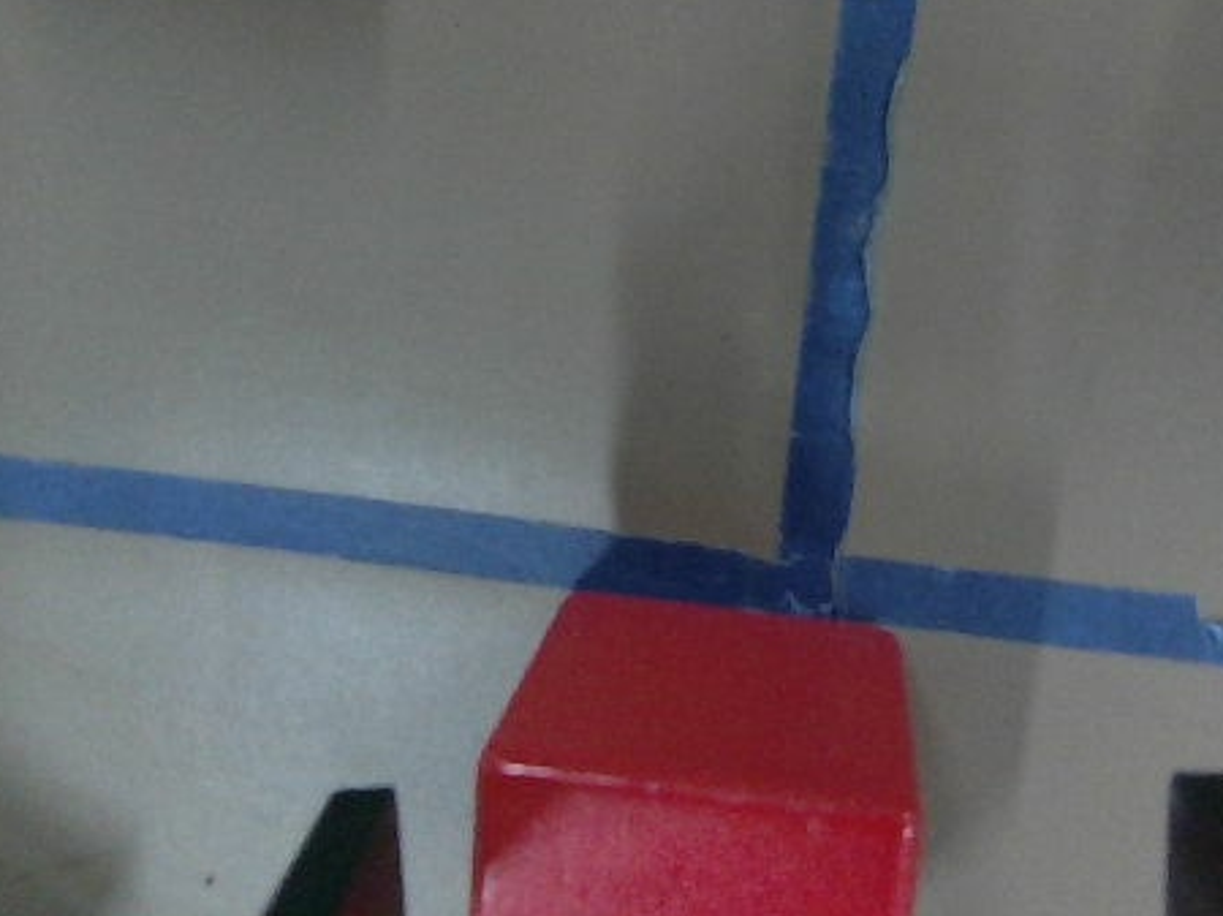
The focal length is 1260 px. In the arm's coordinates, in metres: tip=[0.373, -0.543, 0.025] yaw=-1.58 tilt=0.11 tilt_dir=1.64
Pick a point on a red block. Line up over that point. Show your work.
Red block: at (697, 781)
Spot straight below the gripper: (775, 808)
Gap right in the image ≈ -0.008 m
Gap up in the image ≈ 0.013 m
Image right, in the arm's axes = (cos(yaw), sin(yaw)) = (cos(-1.58), sin(-1.58)) = (-0.009, -1.000)
Image up, in the arm's axes = (-sin(yaw), cos(yaw)) = (1.000, -0.009)
Move = gap right × image right + gap up × image up = -0.008 × (-0.009, -1.000) + 0.013 × (1.000, -0.009) = (0.013, 0.008) m
New position = tip + move = (0.373, -0.543) + (0.013, 0.008) = (0.386, -0.535) m
Length of the move = √(0.013² + 0.008²) = 0.015 m
Lined up to begin with (within 0.02 m)? 0.015 < 0.02, so yes
